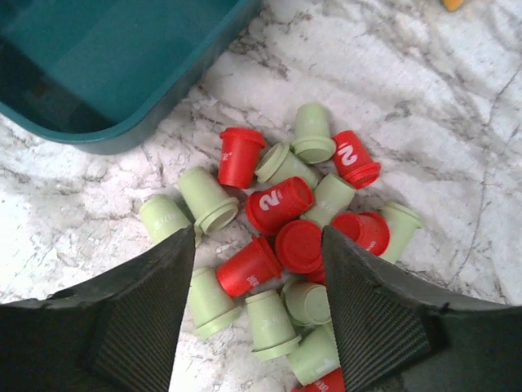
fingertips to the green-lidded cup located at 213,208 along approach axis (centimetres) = 5.3
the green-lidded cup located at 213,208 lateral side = left
